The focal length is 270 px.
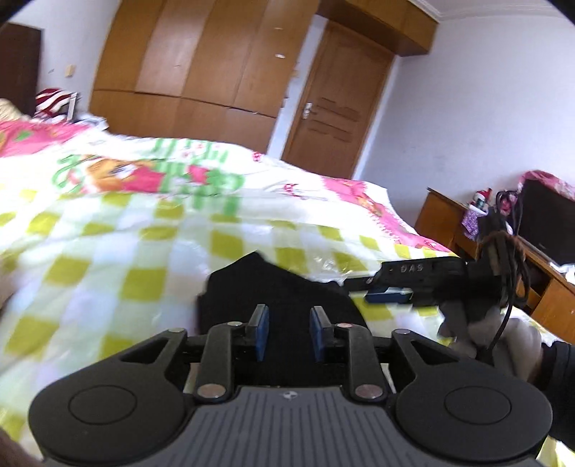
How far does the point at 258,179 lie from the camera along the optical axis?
2.657ft

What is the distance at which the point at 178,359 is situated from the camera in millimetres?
78

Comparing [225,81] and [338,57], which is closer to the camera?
[225,81]

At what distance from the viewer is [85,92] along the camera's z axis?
4.468ft

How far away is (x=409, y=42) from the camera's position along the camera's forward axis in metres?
1.905

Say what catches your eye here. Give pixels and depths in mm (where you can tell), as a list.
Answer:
- small black garment (273, 287)
- wooden wardrobe (201, 61): 1604 mm
- wooden desk (441, 218): 1376 mm

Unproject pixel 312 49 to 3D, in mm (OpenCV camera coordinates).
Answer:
(229, -2050, 2173)

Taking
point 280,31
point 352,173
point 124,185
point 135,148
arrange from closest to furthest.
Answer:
point 124,185 < point 135,148 < point 280,31 < point 352,173

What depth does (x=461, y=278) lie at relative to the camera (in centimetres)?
19.7

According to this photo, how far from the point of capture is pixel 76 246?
282 mm

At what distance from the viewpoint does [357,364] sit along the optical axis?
72 millimetres

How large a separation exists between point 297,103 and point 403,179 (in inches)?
51.06

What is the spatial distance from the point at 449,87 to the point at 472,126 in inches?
21.15

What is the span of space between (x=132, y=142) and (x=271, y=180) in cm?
49.5

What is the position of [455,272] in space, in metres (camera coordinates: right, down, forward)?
(0.141, 0.019, 0.198)

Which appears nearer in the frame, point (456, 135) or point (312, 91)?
point (456, 135)

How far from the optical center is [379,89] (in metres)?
2.557

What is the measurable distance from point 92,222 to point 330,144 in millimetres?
2774
